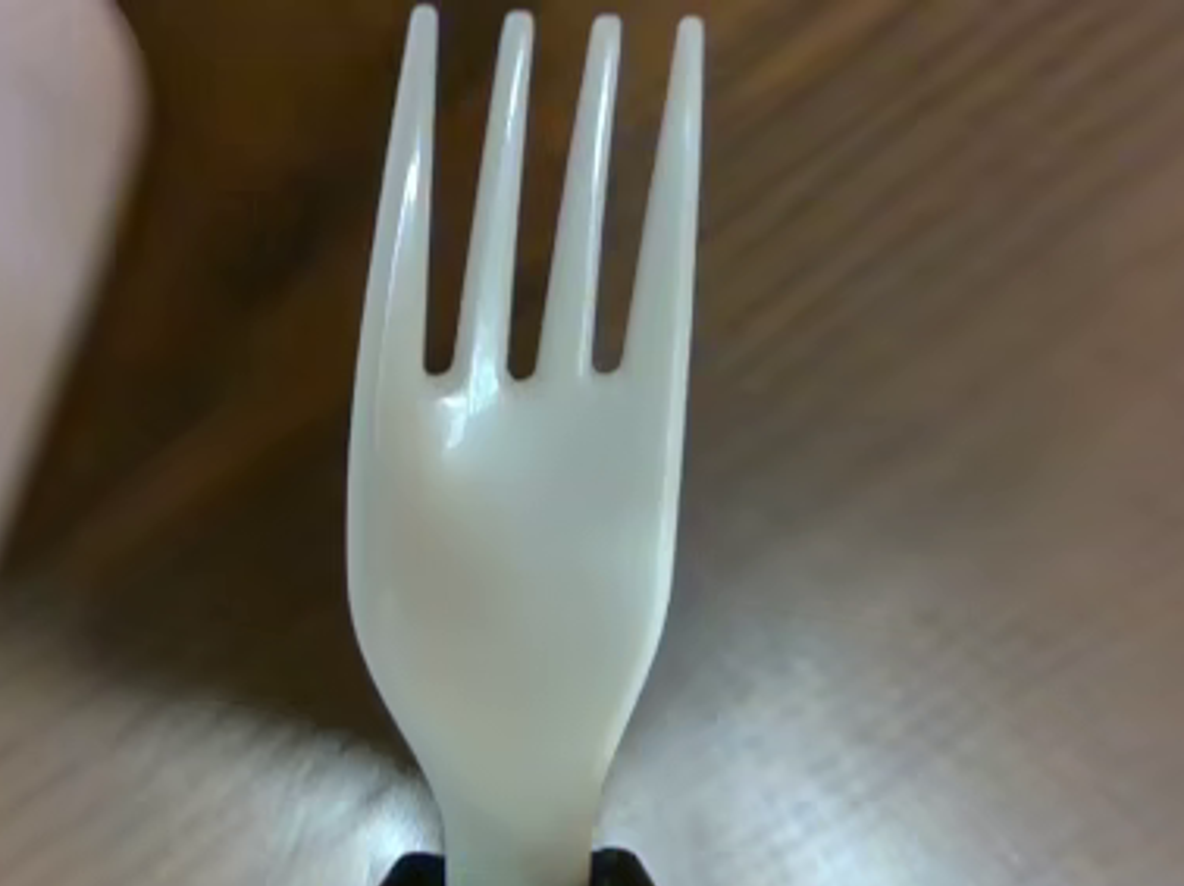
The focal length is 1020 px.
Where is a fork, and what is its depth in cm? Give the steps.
Pixel: (512, 474)
Edges: (348, 554), (669, 577)
Size in the image = sqrt((669 - 348)^2 + (577 - 554)^2) = 322 px
Physical size ≈ 3.0 cm
Depth = focal length * physical size / size in the image = 1020 * 3.0 / 322 = 9.5 cm
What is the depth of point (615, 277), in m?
0.087
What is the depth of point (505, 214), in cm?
8.5
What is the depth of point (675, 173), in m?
0.085
